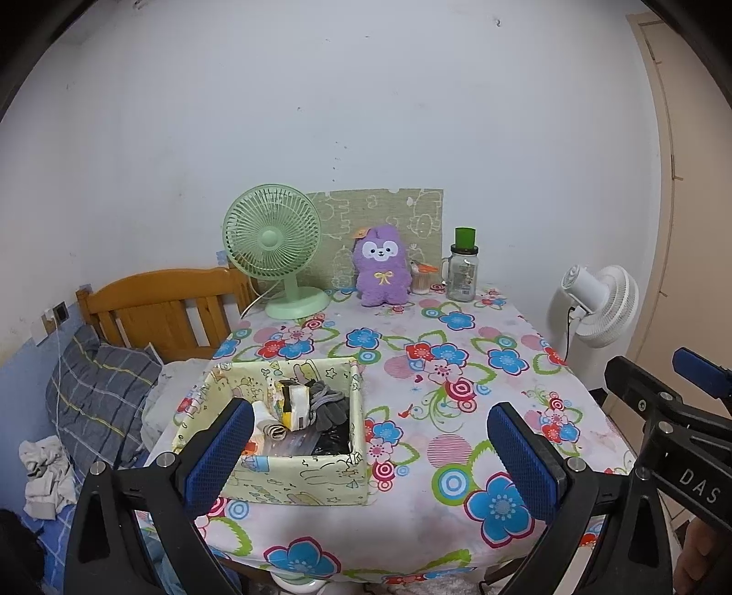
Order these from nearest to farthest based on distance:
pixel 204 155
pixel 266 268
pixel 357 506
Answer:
1. pixel 357 506
2. pixel 266 268
3. pixel 204 155

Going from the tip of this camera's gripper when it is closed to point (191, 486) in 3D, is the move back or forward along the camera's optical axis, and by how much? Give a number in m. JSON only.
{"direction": "back", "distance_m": 0.073}

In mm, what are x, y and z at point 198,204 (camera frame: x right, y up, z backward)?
(-524, 355, -698)

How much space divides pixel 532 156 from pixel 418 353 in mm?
717

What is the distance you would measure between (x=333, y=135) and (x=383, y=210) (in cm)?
26.0

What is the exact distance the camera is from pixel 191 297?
800mm

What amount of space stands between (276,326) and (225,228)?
25.8 cm

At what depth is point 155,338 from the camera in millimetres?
865

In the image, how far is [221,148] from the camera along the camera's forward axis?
0.628 m

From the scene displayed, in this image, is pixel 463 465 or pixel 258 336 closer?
pixel 463 465

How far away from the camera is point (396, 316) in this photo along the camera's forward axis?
0.659m

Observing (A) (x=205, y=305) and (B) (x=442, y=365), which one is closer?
(B) (x=442, y=365)

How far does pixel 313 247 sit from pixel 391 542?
0.557 meters

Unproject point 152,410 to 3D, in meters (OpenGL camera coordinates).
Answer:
(-0.514, -0.215, -0.498)

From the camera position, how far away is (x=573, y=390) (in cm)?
38.2

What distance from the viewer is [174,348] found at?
2.915 feet

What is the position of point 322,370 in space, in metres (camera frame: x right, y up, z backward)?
(-0.058, -0.064, -0.352)

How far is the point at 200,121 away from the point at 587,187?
128.8 cm

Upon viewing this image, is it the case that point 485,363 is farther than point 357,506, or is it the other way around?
point 485,363

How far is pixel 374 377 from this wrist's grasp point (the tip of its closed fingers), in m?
0.343

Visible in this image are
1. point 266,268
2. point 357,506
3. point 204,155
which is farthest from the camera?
point 204,155

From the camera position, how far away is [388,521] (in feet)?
0.797

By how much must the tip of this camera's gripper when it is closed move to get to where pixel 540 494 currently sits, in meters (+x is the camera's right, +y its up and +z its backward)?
(0.051, -0.017, 0.071)

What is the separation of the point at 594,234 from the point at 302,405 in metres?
1.105

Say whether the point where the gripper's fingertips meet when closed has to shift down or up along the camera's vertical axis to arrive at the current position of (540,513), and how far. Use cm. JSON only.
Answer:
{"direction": "down", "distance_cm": 2.3}

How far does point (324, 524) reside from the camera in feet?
0.788

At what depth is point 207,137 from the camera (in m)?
0.604
